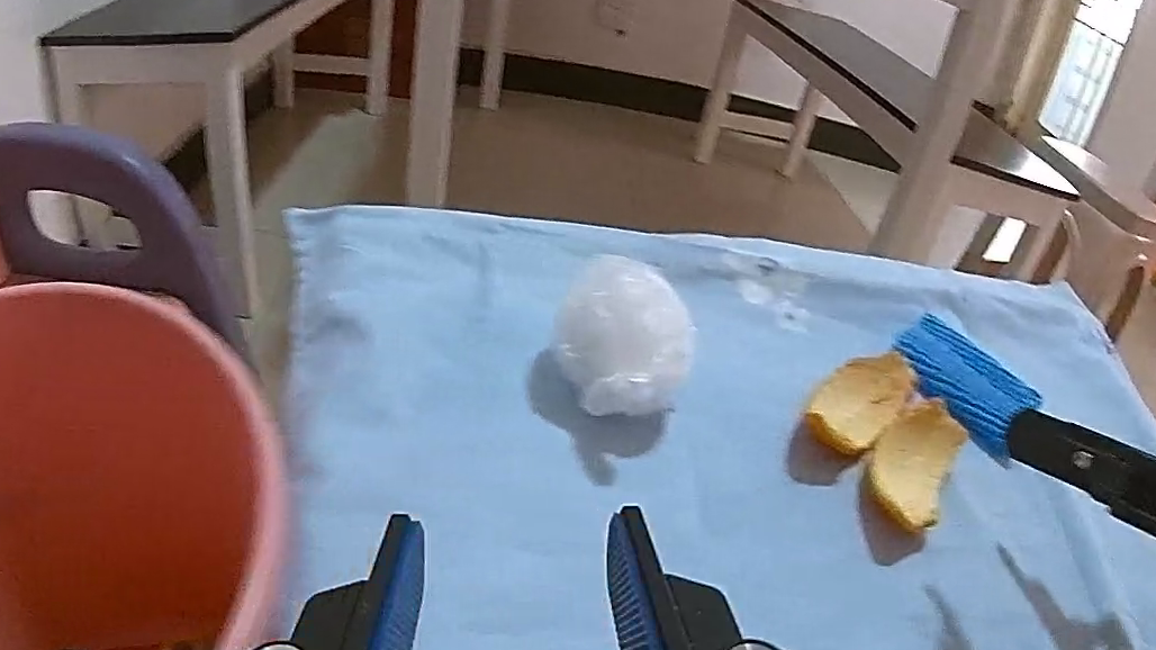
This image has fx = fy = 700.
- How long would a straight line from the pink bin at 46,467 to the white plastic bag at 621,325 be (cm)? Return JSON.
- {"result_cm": 26.8}
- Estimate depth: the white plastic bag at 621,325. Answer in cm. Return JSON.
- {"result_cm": 25.3}
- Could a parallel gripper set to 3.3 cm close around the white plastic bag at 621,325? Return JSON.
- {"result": false}
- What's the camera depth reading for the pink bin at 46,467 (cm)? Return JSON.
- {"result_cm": 27.1}
